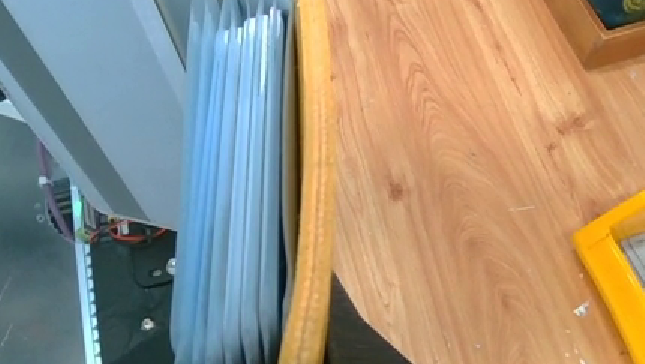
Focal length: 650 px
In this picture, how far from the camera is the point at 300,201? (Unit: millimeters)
Approx. 82 millimeters.
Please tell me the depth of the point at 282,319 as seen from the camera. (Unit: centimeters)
Approx. 7.7 centimeters.
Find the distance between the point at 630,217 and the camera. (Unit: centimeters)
Approx. 47.0 centimeters.
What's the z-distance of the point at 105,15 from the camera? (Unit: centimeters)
Approx. 11.7 centimeters.
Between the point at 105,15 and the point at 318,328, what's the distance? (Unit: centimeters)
Approx. 7.4 centimeters.
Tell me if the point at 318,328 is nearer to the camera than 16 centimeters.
Yep.
